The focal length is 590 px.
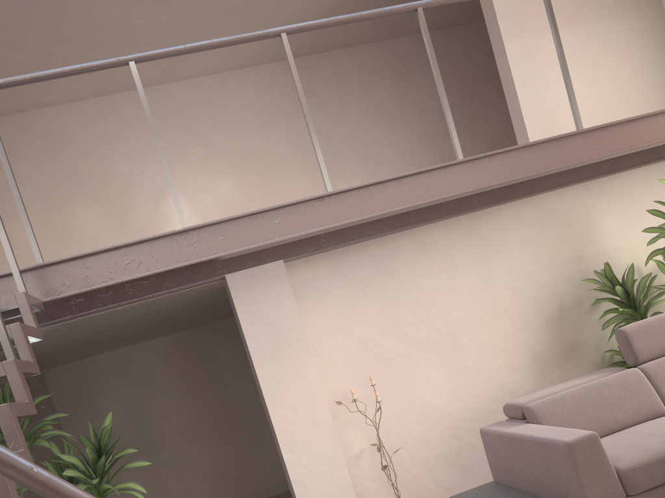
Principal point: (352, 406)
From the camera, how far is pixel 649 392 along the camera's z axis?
140 inches

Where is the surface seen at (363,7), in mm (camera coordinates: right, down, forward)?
(100, -3646, 5376)

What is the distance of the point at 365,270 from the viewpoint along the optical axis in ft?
14.0

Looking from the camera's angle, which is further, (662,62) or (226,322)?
(226,322)

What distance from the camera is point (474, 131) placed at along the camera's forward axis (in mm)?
6332

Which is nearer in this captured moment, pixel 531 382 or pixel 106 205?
pixel 531 382

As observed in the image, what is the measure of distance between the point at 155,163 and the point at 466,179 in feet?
11.2

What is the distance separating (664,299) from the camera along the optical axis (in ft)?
14.4

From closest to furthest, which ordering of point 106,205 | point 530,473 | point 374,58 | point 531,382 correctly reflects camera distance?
point 530,473, point 531,382, point 106,205, point 374,58

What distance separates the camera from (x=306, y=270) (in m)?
4.18

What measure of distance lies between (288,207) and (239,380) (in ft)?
10.7

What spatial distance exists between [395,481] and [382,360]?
0.88 metres

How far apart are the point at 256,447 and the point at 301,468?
2.60 m

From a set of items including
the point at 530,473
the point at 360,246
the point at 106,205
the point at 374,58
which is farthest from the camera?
the point at 374,58

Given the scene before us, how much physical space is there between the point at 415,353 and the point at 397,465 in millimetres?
844

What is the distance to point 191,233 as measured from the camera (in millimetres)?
3322

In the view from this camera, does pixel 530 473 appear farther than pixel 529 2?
No

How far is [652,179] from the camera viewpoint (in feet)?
15.6

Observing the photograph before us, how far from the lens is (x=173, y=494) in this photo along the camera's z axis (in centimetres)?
635

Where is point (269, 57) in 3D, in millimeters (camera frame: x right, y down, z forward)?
(-806, -3405, 5741)

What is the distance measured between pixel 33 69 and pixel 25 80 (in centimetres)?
219

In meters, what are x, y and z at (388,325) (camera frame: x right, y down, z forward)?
(0.26, -0.59, 4.32)

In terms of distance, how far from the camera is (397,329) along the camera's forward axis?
4330 millimetres
